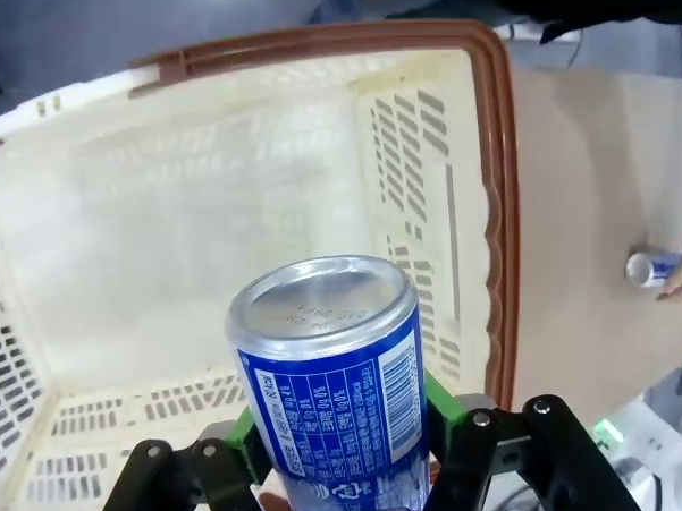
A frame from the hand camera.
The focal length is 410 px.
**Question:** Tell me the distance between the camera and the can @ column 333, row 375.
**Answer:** 0.091 meters

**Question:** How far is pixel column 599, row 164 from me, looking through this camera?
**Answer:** 0.442 meters

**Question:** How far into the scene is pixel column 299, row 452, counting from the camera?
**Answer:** 0.101 meters

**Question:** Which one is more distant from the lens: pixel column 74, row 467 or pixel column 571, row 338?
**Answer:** Pixel column 571, row 338

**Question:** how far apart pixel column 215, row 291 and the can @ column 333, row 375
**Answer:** 0.294 meters

